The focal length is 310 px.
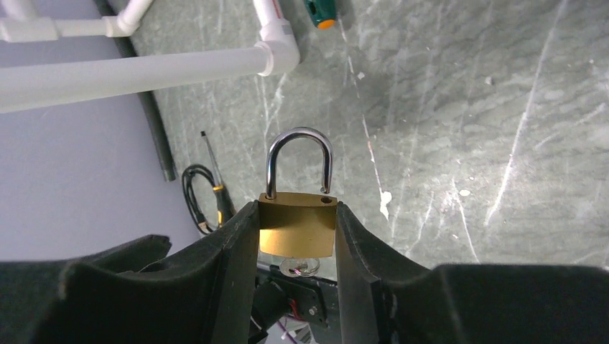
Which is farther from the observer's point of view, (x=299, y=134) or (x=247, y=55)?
(x=247, y=55)

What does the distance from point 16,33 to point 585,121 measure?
68.1 centimetres

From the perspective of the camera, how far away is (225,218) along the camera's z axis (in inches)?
21.39

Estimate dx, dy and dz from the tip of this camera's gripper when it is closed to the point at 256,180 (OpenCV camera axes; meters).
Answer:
(-0.077, -0.003, 0.330)

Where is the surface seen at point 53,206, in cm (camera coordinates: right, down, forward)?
(-45.5, 6.4, 54.7)

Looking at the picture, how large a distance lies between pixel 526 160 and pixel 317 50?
21.3cm

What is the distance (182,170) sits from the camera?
0.65 m

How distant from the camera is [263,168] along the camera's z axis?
0.45m

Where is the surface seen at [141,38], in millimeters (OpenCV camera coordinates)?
(-314, -246, 574)

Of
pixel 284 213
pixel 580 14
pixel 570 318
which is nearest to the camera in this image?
pixel 570 318

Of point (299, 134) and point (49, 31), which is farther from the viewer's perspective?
point (49, 31)

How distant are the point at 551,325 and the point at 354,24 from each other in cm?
29.7

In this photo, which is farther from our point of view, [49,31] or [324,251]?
[49,31]

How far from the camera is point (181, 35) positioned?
48.1cm

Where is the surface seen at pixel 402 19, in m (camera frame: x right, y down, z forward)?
(0.076, -0.124, 0.255)

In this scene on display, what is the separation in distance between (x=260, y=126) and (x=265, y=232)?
0.980 ft

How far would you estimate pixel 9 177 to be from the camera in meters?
0.51

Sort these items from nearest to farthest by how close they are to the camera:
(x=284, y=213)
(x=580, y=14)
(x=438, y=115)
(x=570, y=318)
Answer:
(x=570, y=318) → (x=284, y=213) → (x=580, y=14) → (x=438, y=115)

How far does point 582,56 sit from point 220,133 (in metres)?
0.44

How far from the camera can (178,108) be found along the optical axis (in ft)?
1.87

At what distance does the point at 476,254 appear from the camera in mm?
281

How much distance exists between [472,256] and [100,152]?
64.9 centimetres

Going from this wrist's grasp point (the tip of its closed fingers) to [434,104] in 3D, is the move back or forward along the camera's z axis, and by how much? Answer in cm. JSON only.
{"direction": "forward", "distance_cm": 11.2}

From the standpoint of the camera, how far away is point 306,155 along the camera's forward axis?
386 mm

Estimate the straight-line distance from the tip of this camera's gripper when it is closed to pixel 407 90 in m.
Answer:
0.18

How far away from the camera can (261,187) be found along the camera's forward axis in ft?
1.56

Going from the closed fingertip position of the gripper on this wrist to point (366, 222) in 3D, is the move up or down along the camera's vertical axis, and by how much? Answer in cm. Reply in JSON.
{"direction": "down", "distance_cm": 4.1}
